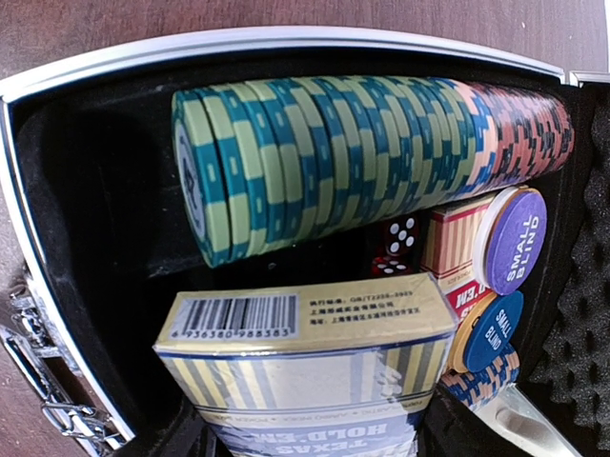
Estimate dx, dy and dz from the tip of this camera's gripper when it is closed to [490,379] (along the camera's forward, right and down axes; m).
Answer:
(0.055, 0.099, 0.031)

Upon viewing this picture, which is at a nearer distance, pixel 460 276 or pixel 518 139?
pixel 518 139

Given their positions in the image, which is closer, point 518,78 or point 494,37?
point 518,78

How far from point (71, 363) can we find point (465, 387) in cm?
17.2

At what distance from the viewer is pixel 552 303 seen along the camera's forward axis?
151 mm

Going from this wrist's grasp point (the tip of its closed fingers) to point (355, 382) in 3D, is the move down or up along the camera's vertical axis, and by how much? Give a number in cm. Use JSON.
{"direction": "up", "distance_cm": 1.9}

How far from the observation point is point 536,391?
0.536 feet

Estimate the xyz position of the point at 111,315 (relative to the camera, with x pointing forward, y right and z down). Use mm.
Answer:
(63, -46, 21)

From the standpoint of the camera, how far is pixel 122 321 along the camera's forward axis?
0.068m

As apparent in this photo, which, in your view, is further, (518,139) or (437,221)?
(437,221)

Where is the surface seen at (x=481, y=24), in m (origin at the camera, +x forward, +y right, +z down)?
(0.121, 0.084, -0.099)

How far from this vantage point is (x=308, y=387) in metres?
0.068

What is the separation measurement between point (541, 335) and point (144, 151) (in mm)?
226

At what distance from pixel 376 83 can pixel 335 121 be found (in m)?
0.019

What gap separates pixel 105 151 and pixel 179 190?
23 mm

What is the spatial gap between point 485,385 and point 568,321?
0.067 m

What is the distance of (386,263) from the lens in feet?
0.366

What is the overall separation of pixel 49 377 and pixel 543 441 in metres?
0.288

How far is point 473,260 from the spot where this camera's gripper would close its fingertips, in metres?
0.082

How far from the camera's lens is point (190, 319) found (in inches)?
2.68

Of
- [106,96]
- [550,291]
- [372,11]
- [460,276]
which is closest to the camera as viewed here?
[106,96]

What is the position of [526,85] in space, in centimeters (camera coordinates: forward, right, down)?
(10.5, 9.1, -5.9)

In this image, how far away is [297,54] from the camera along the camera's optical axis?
0.212 feet

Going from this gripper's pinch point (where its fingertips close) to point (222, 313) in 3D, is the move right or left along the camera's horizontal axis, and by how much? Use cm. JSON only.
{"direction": "left", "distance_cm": 2.1}

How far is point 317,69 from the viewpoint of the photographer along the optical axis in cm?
7.0

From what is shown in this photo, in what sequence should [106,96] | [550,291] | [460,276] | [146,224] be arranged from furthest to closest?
[550,291], [460,276], [146,224], [106,96]

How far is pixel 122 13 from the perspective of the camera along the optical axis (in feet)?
0.220
